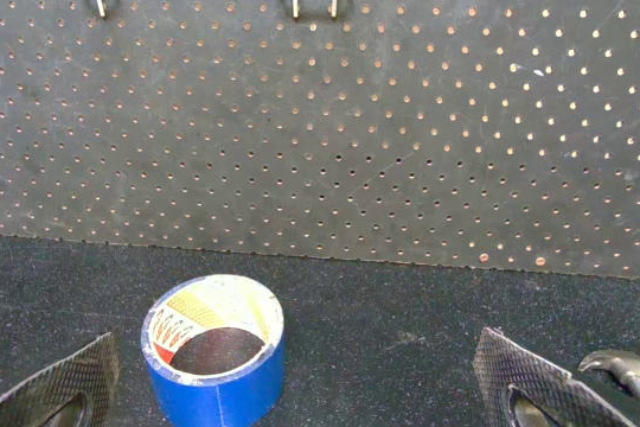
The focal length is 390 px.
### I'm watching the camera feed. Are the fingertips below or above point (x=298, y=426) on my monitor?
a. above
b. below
a.

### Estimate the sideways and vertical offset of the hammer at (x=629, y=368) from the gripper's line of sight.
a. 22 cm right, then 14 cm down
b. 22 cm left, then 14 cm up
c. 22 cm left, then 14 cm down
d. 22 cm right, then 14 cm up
a.

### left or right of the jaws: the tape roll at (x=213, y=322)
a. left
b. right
a.

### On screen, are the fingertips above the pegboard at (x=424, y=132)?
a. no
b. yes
a.

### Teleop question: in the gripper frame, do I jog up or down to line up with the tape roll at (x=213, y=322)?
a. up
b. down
b.

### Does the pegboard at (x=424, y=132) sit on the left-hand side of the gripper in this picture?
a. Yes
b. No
b.

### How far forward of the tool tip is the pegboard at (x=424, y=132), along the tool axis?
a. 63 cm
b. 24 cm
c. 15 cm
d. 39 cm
b.

